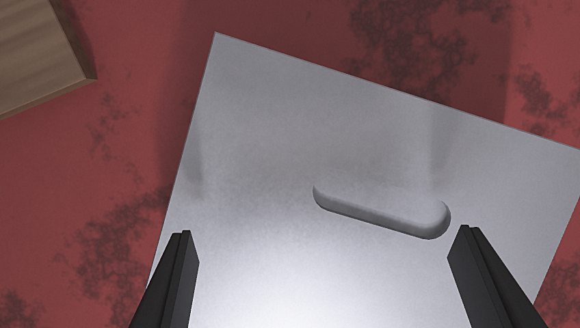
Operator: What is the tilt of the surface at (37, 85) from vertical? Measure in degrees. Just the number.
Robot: 90
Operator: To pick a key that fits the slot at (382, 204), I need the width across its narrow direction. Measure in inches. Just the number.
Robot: 0.6
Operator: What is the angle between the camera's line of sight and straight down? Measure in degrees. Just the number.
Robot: 9
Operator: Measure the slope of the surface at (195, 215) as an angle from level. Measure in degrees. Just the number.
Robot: 0
